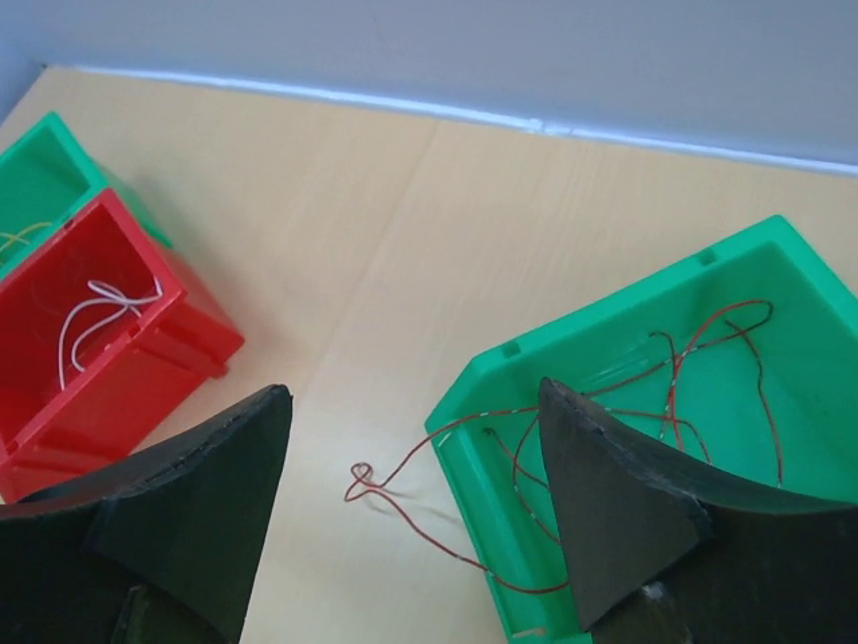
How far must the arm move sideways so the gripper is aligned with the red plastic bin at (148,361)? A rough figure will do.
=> left: 16 centimeters
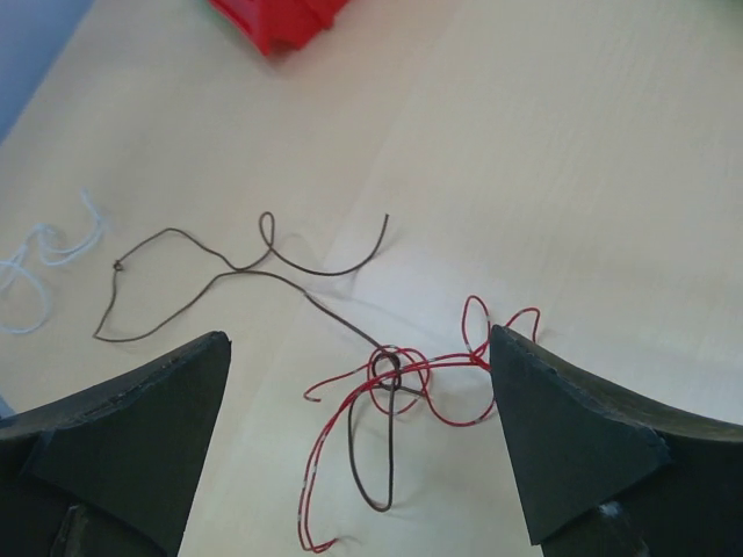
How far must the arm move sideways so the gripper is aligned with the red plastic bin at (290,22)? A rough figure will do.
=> left: 6 centimeters
